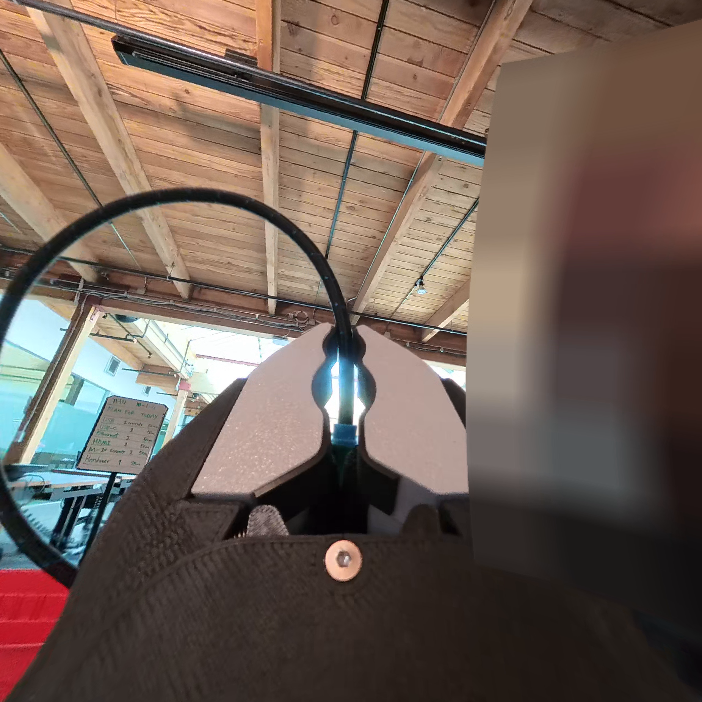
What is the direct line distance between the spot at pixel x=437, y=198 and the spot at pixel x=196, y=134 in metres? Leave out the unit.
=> 2.15
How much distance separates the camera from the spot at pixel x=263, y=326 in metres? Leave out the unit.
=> 4.68
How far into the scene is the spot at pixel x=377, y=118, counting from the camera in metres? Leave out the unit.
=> 1.91
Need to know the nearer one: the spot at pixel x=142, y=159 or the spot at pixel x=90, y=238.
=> spot at pixel x=142, y=159
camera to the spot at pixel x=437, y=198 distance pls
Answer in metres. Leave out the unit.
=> 2.87
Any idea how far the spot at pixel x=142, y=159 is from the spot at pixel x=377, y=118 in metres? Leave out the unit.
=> 2.23
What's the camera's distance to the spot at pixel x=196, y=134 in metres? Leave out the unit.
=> 2.49
